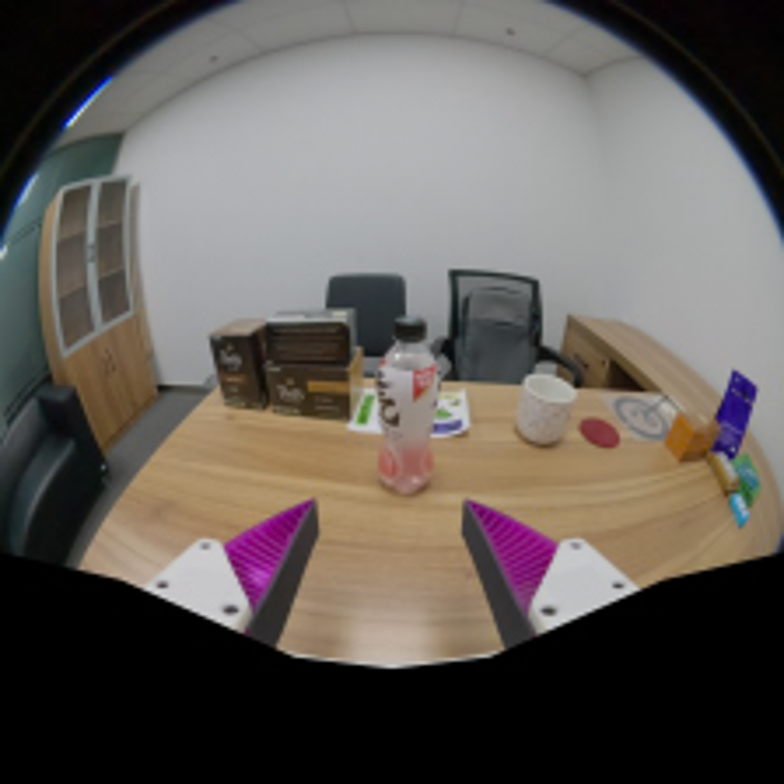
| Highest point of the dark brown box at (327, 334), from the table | 170 mm |
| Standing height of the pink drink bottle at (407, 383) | 205 mm |
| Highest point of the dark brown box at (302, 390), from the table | 92 mm |
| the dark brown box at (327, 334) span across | 75 mm |
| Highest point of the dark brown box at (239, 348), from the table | 150 mm |
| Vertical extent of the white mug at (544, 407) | 87 mm |
